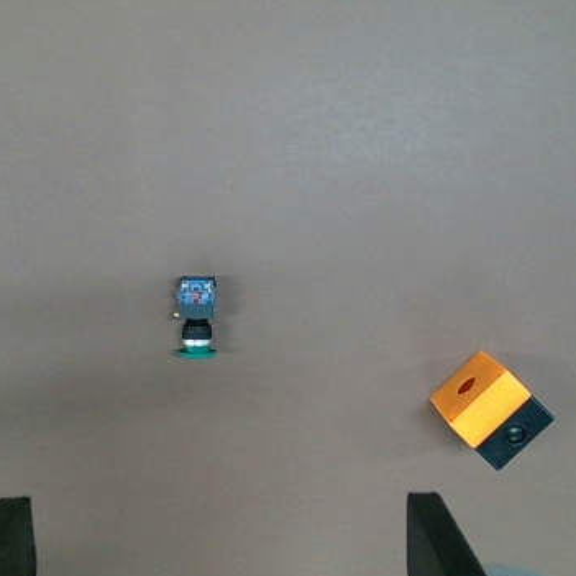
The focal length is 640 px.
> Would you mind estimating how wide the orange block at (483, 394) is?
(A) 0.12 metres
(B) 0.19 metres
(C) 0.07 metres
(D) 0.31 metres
C
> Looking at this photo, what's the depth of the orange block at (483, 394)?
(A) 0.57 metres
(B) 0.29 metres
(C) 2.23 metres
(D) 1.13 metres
A
